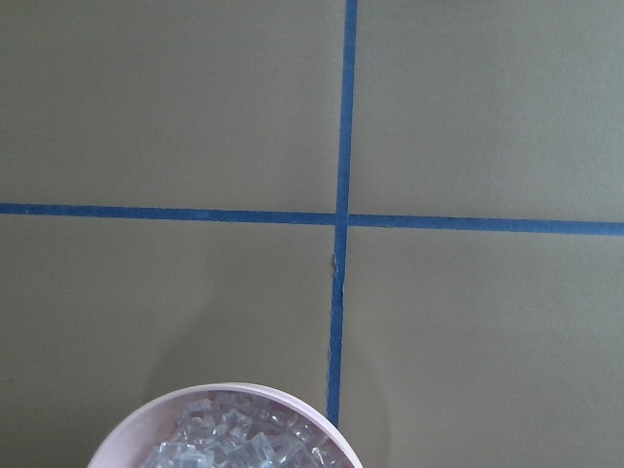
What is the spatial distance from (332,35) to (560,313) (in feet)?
0.97

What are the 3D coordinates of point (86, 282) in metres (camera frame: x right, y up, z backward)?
(-0.202, -0.044, -0.401)

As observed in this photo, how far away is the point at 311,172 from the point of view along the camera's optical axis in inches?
15.09

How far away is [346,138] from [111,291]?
0.802 feet

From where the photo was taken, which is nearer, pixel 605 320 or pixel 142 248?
pixel 605 320

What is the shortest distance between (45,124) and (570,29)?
46.8cm

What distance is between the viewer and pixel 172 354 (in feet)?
1.26

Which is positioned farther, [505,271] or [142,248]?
[142,248]

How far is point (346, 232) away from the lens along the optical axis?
1.230ft

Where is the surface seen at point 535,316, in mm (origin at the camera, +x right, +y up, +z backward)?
(173, -65, -351)

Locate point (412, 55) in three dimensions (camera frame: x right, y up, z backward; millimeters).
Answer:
(84, 150, -381)

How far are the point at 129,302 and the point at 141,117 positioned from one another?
6.55 inches

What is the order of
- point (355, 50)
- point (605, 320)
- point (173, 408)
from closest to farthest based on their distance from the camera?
point (173, 408), point (605, 320), point (355, 50)

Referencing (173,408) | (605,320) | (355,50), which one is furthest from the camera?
(355,50)

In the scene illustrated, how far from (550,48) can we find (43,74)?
1.485ft

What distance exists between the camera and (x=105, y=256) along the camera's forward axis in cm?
40.1

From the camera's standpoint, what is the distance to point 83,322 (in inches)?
15.69

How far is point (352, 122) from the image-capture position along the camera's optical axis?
0.38 metres

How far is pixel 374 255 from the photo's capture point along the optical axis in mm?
370

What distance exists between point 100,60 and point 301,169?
21.8 cm

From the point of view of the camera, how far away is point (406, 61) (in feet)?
1.25

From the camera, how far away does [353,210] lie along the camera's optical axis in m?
0.38

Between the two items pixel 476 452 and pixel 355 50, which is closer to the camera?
pixel 476 452
